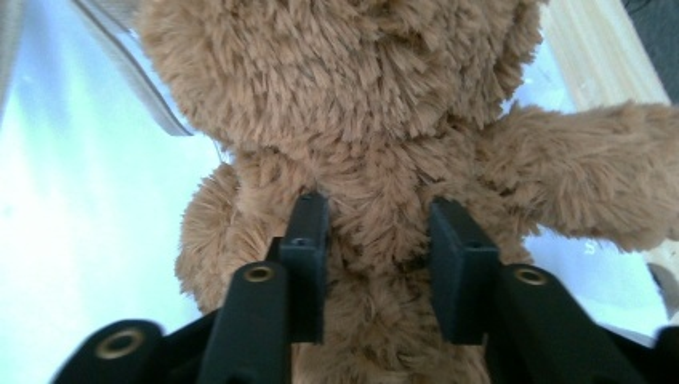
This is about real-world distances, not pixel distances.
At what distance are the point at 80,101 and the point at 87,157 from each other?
0.048 meters

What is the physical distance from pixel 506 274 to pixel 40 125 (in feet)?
1.187

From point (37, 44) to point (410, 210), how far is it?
360 mm

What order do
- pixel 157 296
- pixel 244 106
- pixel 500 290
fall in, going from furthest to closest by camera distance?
pixel 157 296 → pixel 244 106 → pixel 500 290

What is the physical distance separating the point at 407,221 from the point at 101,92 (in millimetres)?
302

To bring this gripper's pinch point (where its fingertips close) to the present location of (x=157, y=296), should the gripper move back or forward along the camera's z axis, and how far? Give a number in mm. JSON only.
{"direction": "forward", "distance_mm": 157}

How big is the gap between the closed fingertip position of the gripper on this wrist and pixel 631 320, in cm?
26.4

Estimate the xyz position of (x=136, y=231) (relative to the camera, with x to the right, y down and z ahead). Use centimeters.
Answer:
(-16.1, 3.1, 27.6)

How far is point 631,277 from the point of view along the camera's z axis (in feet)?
0.844

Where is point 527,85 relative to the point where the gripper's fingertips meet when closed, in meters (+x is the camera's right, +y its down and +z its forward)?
(0.144, -0.093, 0.168)

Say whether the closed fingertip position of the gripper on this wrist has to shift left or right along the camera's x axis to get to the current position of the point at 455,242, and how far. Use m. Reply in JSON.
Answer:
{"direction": "right", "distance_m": 0.017}

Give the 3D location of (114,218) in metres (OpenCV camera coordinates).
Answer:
(-0.180, 0.021, 0.277)

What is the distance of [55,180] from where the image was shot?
281 millimetres

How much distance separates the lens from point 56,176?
0.282 meters

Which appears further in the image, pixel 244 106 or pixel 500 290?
pixel 244 106

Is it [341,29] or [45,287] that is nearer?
[341,29]

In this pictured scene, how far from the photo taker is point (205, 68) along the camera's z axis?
0.090m

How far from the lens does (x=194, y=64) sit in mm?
90

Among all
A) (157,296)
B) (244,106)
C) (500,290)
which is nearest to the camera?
(500,290)

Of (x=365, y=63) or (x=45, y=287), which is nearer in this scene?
(x=365, y=63)

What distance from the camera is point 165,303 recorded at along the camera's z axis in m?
0.269

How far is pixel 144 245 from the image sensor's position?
0.900ft

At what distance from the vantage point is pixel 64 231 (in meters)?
0.277

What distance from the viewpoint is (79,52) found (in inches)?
11.48

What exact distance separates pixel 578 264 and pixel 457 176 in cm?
22.4

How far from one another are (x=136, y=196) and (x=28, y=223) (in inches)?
3.55

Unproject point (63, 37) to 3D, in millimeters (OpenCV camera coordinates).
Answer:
(-234, -131, 293)
